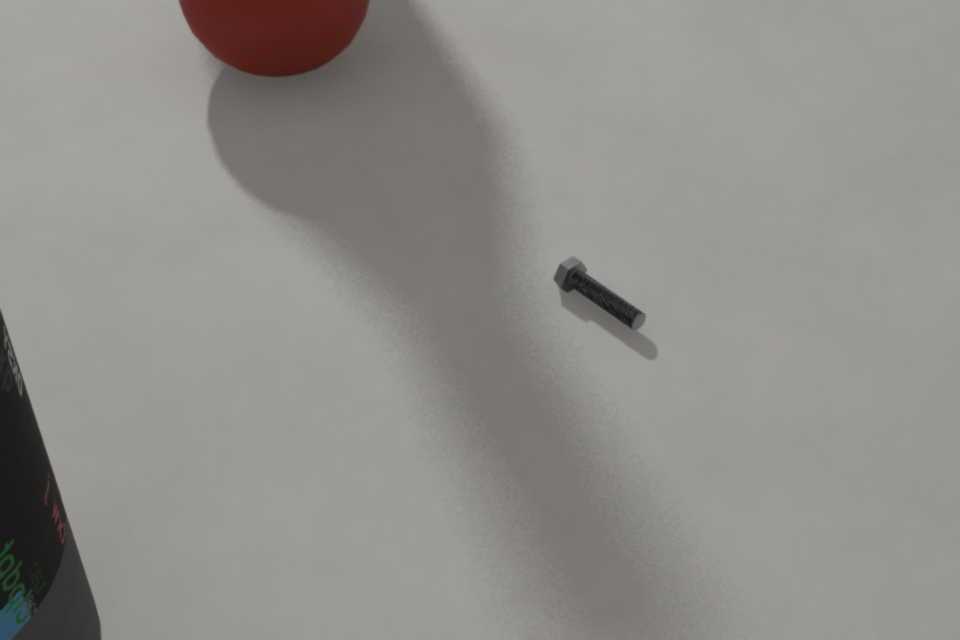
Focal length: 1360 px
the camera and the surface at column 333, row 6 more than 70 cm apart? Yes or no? No
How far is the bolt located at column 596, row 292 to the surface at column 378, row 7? Approx. 19.0 cm
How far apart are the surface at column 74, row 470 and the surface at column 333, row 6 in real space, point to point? Approx. 18.9 cm
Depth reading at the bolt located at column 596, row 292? Approx. 40.0 cm
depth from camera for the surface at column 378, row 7 Approx. 53.3 cm
